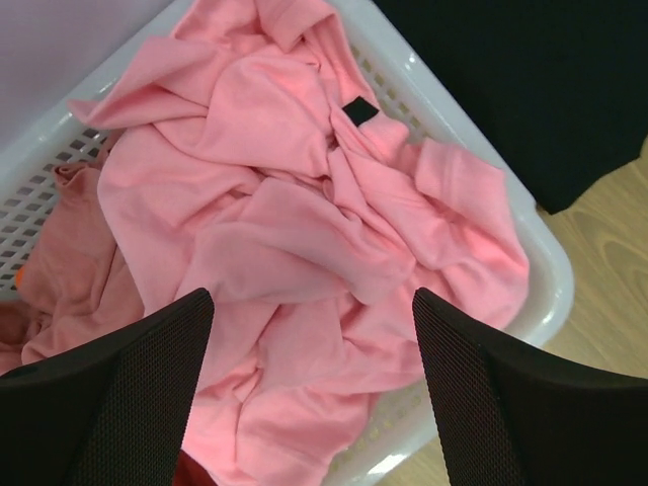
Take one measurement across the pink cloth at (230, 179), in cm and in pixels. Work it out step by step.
Actual span ~ 21.9 cm
Edges: (132, 64), (405, 384)
Span in the image = sqrt((405 - 132)**2 + (384 - 64)**2) = 421 px
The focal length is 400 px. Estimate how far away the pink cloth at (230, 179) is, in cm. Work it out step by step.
Depth = focal length * actual span / span in the image = 400 * 21.9 / 421 = 20.8 cm
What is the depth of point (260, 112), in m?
0.198
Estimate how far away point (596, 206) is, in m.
0.308
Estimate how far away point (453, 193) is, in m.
0.194
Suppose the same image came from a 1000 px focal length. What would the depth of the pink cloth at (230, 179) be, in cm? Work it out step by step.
Depth = focal length * actual span / span in the image = 1000 * 21.9 / 421 = 52.0 cm
